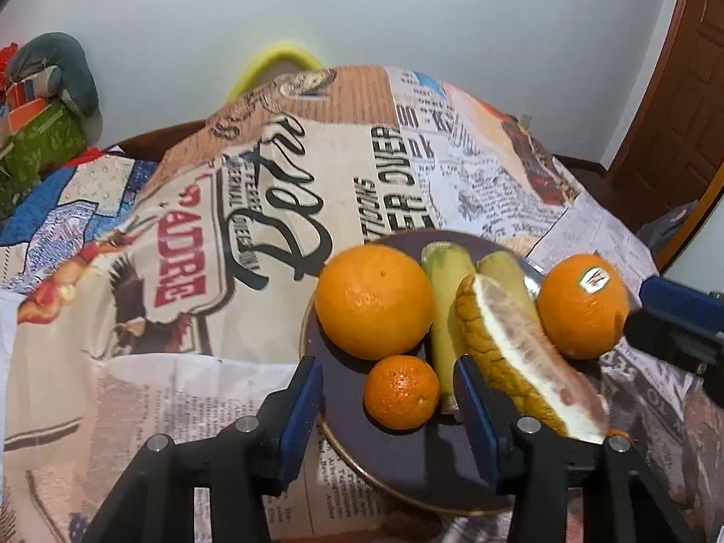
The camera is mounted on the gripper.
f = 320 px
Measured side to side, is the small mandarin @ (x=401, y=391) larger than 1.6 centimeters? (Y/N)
Y
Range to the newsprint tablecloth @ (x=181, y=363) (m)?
0.143 meters
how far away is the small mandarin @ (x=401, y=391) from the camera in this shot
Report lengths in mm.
138 millimeters
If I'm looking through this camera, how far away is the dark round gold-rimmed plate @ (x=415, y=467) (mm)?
136 millimeters
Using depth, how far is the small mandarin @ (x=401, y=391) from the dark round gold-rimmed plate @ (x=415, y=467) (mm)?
41 millimeters
